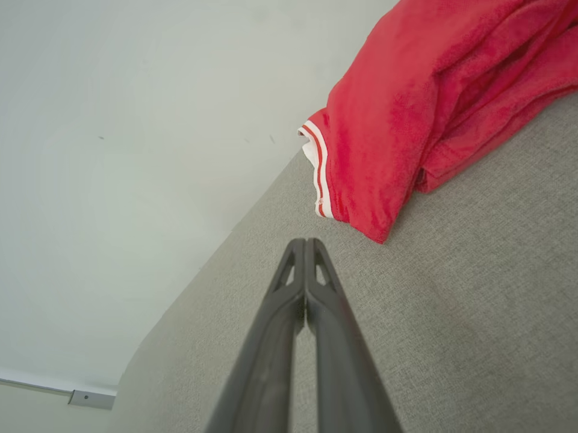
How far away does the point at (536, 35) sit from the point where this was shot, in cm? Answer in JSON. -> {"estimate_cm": 14.2}
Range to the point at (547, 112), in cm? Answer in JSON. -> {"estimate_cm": 15.3}
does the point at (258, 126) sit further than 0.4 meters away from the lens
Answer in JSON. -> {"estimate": true}
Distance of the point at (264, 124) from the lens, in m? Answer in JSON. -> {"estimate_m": 0.553}
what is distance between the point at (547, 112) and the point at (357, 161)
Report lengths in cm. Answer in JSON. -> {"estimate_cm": 11.1}
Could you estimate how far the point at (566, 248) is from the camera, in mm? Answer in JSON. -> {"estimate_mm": 121}
